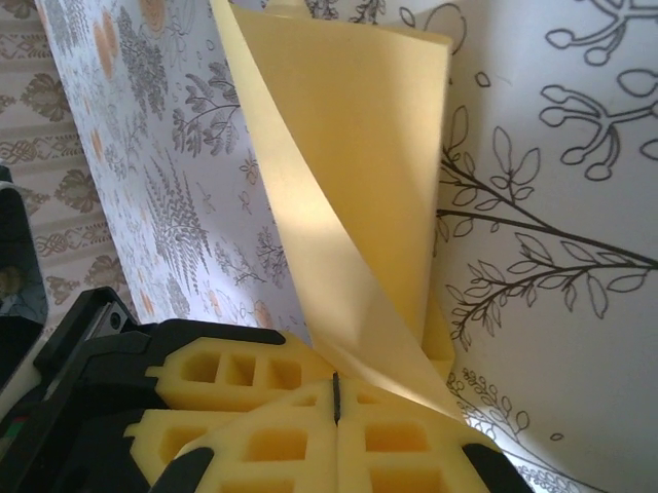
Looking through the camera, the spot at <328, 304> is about 0.087 m away.
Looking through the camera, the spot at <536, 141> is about 0.064 m away.
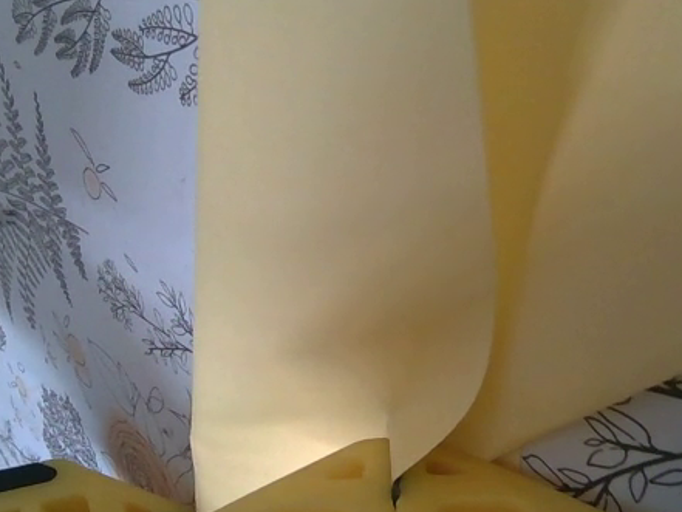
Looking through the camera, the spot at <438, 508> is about 0.069 m away.
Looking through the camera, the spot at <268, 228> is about 0.098 m away.
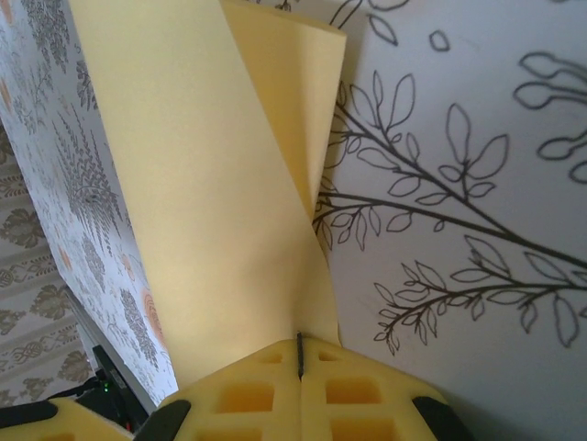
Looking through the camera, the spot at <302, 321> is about 0.085 m away.
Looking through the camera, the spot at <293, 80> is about 0.062 m away.
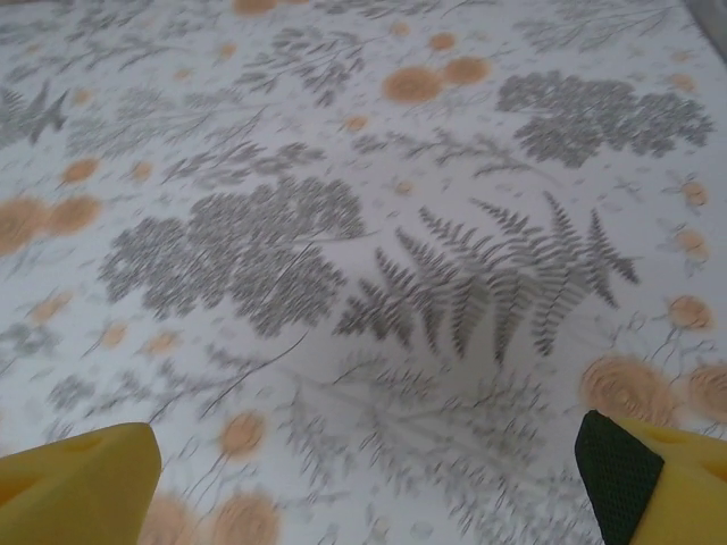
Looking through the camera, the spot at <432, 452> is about 0.193 m away.
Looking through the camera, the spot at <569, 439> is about 0.191 m away.
